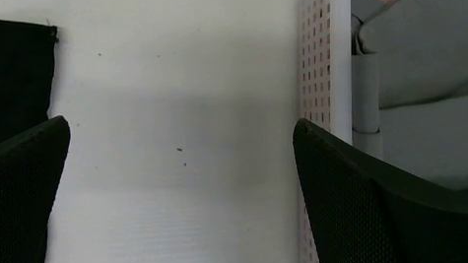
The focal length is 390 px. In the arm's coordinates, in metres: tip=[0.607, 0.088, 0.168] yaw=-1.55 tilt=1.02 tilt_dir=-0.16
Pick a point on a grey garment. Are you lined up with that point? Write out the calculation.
Grey garment: pixel (436, 37)
Where the gripper would land if it went straight down: (131, 125)
Offset right in the picture ~ 0.218 m
Offset up in the picture ~ 0.066 m
Picture right, in the arm's axes = (cos(yaw), sin(yaw)) = (cos(-1.55), sin(-1.55)) = (0.021, -1.000)
Picture up, in the arm's axes = (-sin(yaw), cos(yaw)) = (1.000, 0.021)
Move = offset right * picture right + offset up * picture up = 0.218 * (0.021, -1.000) + 0.066 * (1.000, 0.021) = (0.071, -0.217) m
Target = tip + move = (0.607, 0.088) + (0.071, -0.217) = (0.678, -0.129) m
Distance to move = sqrt(0.071**2 + (-0.217)**2) = 0.228 m
Lined up (within 0.02 m)? 0.228 >= 0.02, so no
